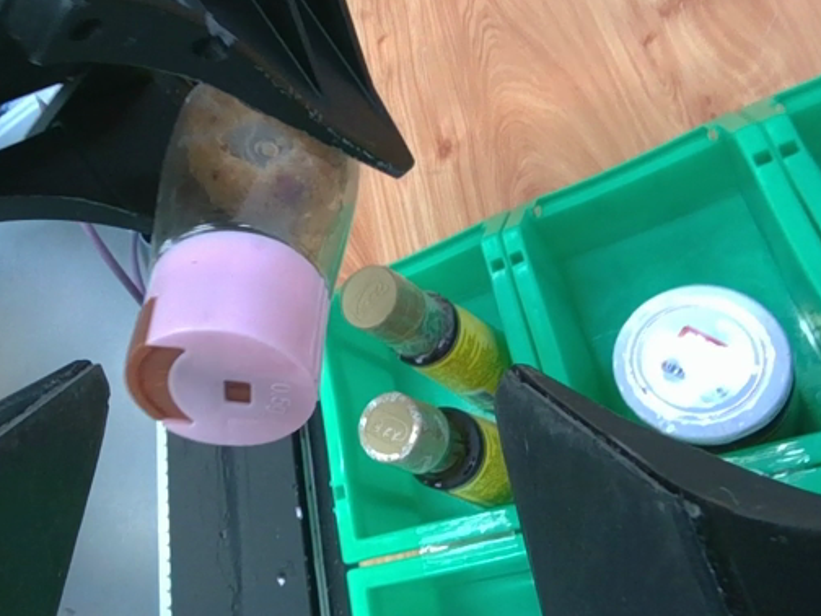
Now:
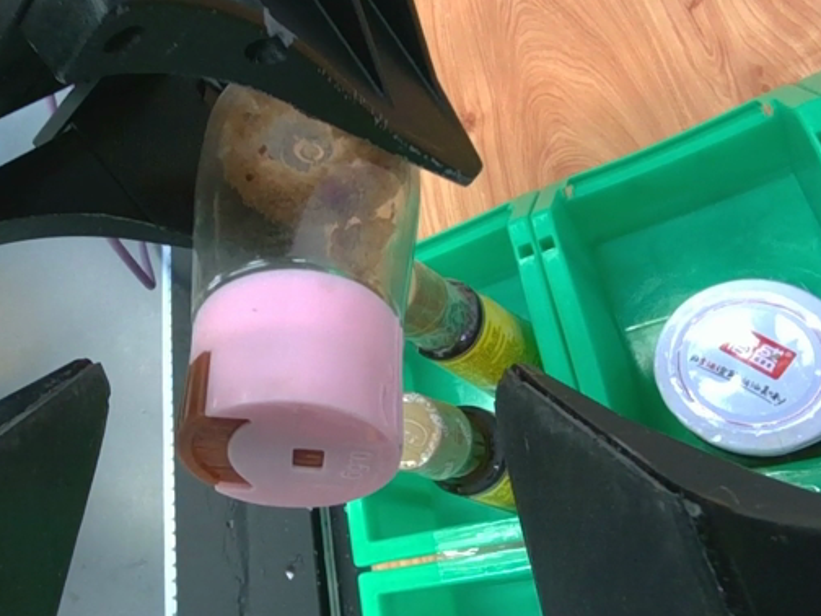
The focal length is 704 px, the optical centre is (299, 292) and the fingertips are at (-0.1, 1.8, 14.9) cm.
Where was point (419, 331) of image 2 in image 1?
[399, 338]
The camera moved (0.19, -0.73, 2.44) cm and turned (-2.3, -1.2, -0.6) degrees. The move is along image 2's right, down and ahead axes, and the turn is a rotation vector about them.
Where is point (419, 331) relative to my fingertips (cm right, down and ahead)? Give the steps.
Match in image 1: (399, 338)
Lens distortion: small
Corrected for the turn = (399, 338) rotated by (2.3, 1.2, 0.6) degrees = (414, 311)
Disparity in y = 311 - 331 = -20 px
Pixels from centre = 311 - 292 = 19 px
Depth = (focal length × move down - pixels from centre × move ahead) / disparity = (704 × (-0.73) - 19 × 2.44) / (-20) = (-513.92 - 46.36) / (-20) = -560.28 / (-20) = 28.0 cm
Right of the camera = (x - centre x) × depth / focal length = (419 - 299) × 28.0 / 704 = 4.8 cm
Down from the camera = (y - centre y) × depth / focal length = (331 - 292) × 28.0 / 704 = 1.6 cm
From the fingertips = (right, down, depth) - fingertips = (4.8, 1.6, 28.0) - (-0.1, 1.8, 14.9) = (4.9, -0.2, 13.1) cm
Would the fingertips close on that exact spot? no
